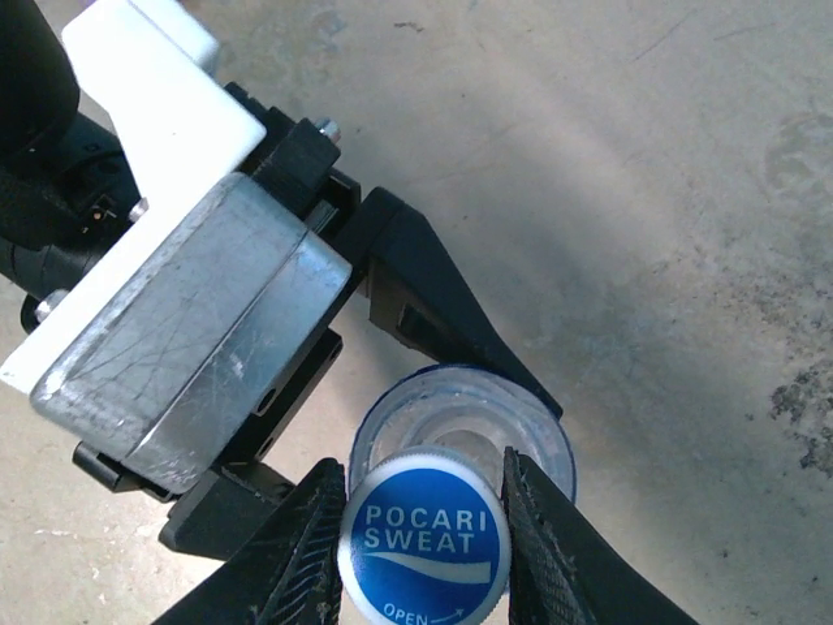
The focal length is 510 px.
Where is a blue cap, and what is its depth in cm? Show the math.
Location: (423, 547)
Edge pixels: (341, 536), (509, 536)
Size in pixels = 509 - 341 = 168 px
Actual size ≈ 2.8 cm
Depth = focal length * actual size / size in pixels = 510 * 2.8 / 168 = 8.5 cm
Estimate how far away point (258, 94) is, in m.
0.351
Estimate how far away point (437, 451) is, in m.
0.092
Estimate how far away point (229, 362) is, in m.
0.068
